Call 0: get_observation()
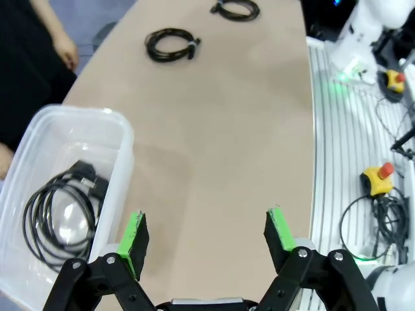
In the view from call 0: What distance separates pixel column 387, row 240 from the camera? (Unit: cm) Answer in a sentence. The distance between the lens and pixel column 387, row 240 is 49.1 cm.
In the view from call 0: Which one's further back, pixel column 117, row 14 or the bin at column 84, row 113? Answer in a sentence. Between pixel column 117, row 14 and the bin at column 84, row 113, the greater distance from the camera belongs to pixel column 117, row 14.
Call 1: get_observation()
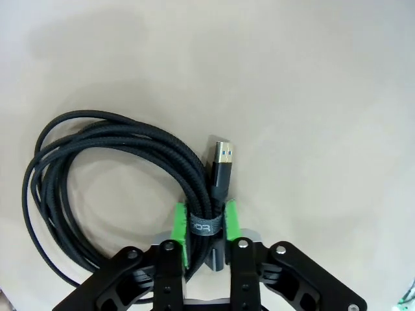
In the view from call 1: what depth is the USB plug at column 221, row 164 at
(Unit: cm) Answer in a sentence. From where the picture was taken, the USB plug at column 221, row 164 is about 13.2 cm away.
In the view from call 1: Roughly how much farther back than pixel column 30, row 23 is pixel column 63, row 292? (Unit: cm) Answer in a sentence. Seen from the camera, pixel column 63, row 292 lies further off than pixel column 30, row 23 by about 7.3 cm.
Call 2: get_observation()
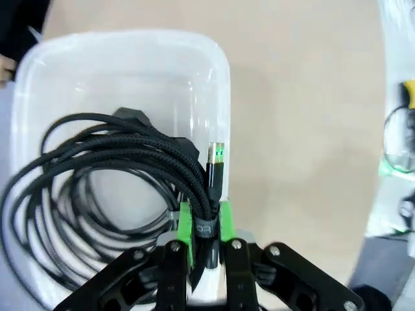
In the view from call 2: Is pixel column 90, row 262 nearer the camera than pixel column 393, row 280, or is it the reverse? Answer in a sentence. Comparing pixel column 90, row 262 with pixel column 393, row 280, the nearer to the camera is pixel column 90, row 262.
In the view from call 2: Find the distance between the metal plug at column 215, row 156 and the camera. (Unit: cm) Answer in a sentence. The metal plug at column 215, row 156 sits 13.1 cm from the camera.
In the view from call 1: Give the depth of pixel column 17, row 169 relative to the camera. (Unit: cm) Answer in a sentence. The distance from the camera to pixel column 17, row 169 is 13.9 cm.
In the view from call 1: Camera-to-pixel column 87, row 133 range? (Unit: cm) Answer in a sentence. From where the picture was taken, pixel column 87, row 133 is about 12.2 cm away.
